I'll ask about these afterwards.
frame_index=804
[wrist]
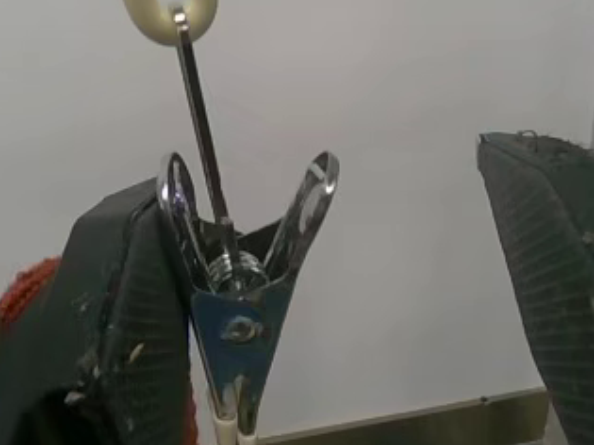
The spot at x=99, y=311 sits 7.2 cm from the camera.
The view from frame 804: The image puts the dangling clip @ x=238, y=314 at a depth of 9.9 cm.
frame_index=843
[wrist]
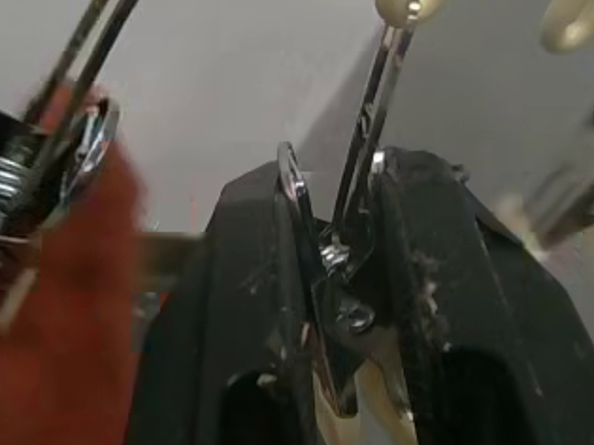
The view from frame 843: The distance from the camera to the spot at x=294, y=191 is 9.4 cm.
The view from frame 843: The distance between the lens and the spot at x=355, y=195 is 9.7 cm.
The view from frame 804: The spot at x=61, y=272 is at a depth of 8.1 cm.
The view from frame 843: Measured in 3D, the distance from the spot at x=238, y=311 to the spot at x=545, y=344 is 2.9 cm.
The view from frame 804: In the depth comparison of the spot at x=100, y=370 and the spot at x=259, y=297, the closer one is the spot at x=100, y=370.
